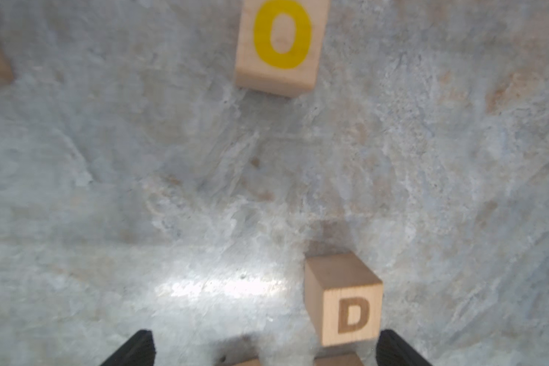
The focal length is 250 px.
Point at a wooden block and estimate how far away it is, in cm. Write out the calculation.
Position in the image: (285, 10)
Edge pixels: (239, 27), (322, 42)
Size in pixels = sqrt((322 - 239)^2 + (42 - 27)^2) = 84 px
Physical size: about 2.9 cm
Depth = focal length * physical size / size in pixels = 250 * 2.9 / 84 = 8.6 cm
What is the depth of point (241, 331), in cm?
14.8
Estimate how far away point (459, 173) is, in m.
0.14
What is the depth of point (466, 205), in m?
0.15
